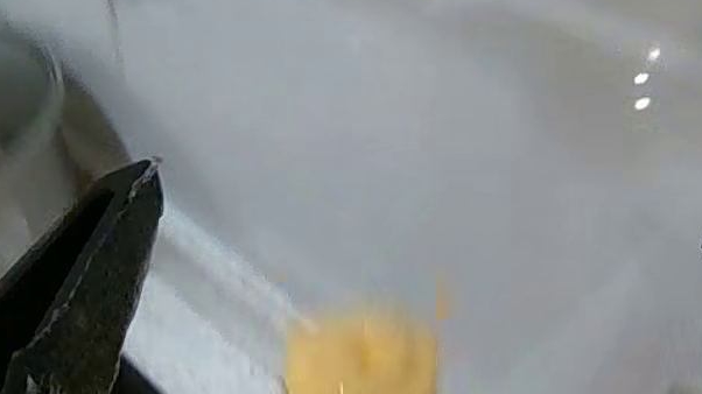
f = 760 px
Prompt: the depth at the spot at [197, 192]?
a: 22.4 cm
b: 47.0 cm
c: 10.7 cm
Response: b

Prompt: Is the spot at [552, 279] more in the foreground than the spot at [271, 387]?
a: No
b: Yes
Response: b

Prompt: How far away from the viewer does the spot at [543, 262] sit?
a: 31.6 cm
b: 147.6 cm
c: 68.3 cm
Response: a

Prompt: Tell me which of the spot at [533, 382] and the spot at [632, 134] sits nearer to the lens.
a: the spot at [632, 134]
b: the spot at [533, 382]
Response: a

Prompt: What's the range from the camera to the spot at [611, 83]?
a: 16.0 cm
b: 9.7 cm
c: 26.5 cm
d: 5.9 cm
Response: c

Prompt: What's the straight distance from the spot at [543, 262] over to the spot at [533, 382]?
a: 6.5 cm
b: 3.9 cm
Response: a

